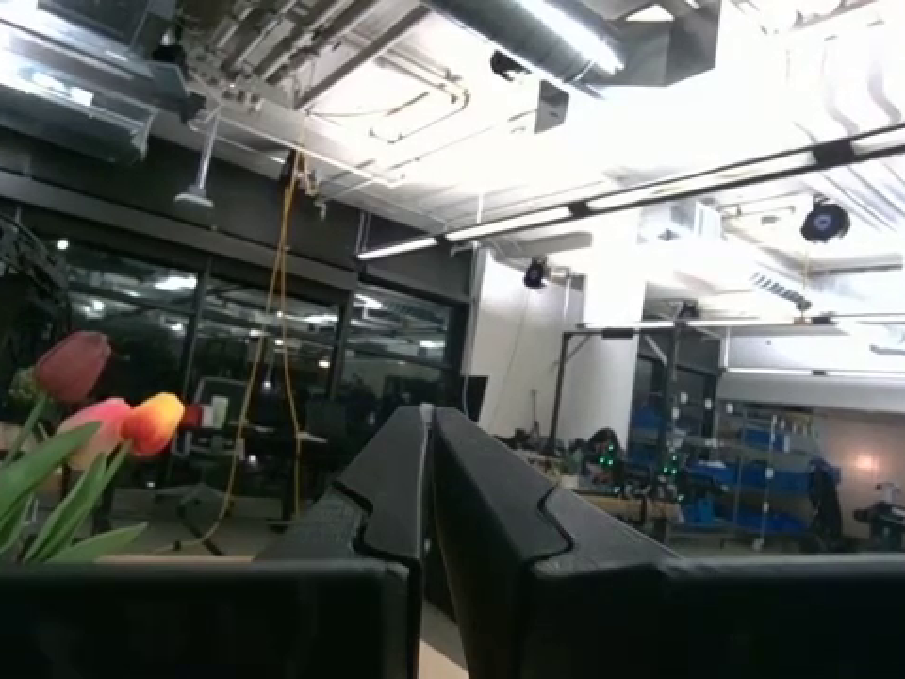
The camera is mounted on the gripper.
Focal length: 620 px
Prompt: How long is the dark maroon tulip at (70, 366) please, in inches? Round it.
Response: approx. 2 in

